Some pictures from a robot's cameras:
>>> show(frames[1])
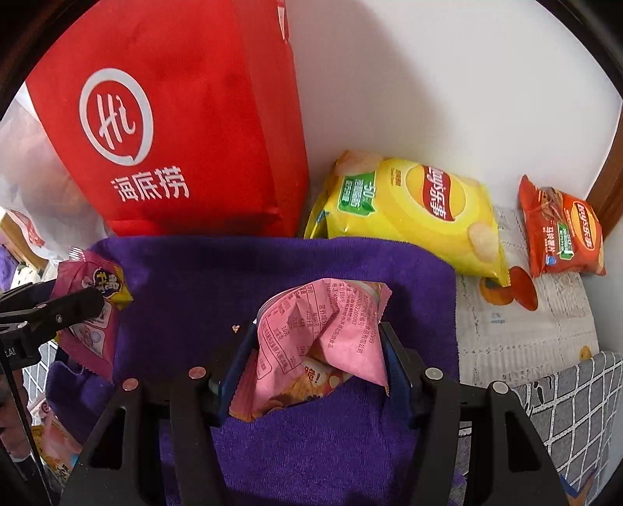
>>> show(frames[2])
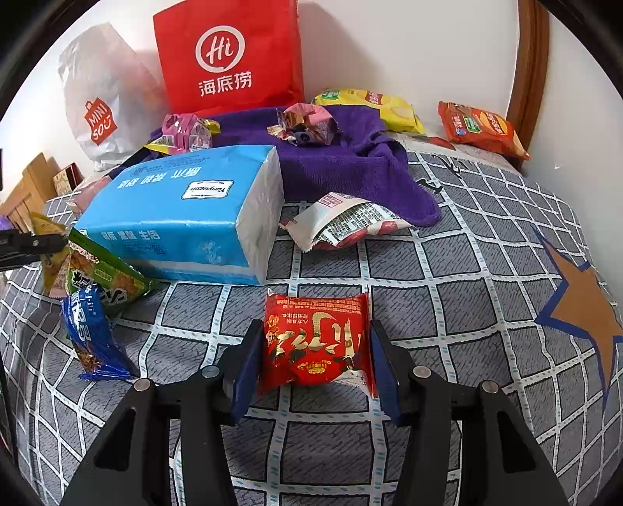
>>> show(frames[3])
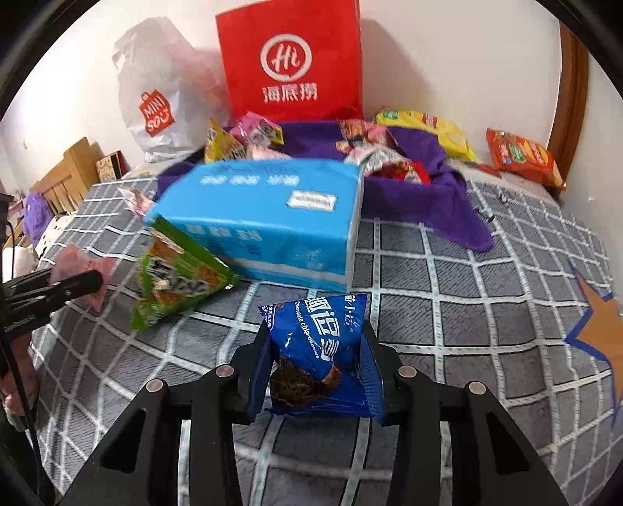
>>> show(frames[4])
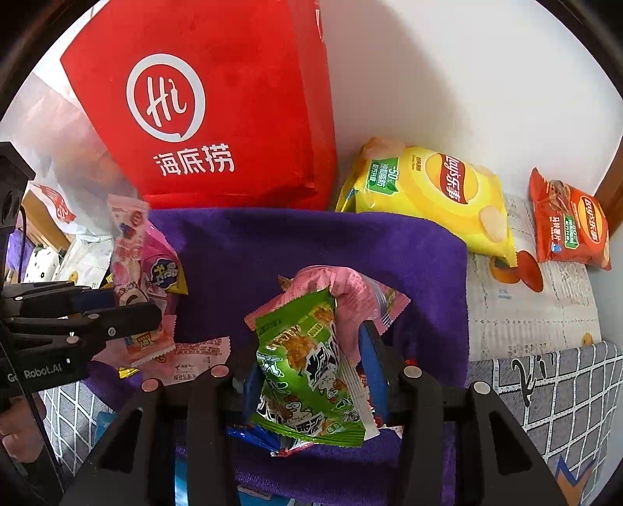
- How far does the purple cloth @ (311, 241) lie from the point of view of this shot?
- 20.5 cm.
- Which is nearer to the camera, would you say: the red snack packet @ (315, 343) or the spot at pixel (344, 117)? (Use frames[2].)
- The red snack packet @ (315, 343).
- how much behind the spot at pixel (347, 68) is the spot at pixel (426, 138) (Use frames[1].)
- 4.6 cm.
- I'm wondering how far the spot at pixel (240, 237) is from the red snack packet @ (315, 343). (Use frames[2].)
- 5.7 cm.
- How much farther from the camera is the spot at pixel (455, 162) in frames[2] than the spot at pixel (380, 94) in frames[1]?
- 6.2 cm.
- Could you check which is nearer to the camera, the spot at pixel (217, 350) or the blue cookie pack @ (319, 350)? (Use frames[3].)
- The blue cookie pack @ (319, 350).
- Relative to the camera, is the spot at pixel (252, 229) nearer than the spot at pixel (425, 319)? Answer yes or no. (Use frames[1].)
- No.
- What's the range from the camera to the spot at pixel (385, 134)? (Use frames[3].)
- 24.9 cm.
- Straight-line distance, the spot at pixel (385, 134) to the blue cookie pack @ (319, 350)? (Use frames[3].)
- 25.9 cm.
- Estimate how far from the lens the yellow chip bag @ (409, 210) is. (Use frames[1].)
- 17.8 cm.
